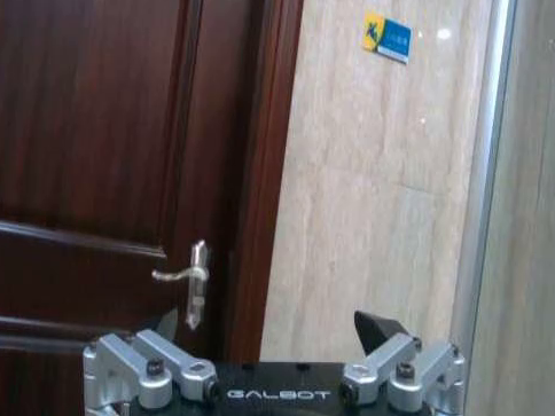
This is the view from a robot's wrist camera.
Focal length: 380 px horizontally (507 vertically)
Which one is farther, camera-wise: pixel (377, 167) or pixel (76, 38)? Answer in a sentence.
Answer: Pixel (377, 167) is farther.
how about pixel (40, 199), is it farther than 0.5 metres from the camera
Answer: yes
i need the depth for pixel (348, 67)
Tell me briefly.
Answer: Depth: 0.811 metres.
What's the distance from my viewpoint to pixel (189, 26)? Tell me briefly.
Answer: Maybe 0.777 metres.
Say how far pixel (189, 26) is from pixel (485, 327). Tell me briefly.
Answer: About 0.880 metres apart.
Can you tell if pixel (485, 327) is closer to the camera than pixel (327, 203)?
Answer: no
What's the straight distance from pixel (377, 167) over to pixel (348, 67)? Tell me briefly.
Answer: Around 0.180 metres, point to point.
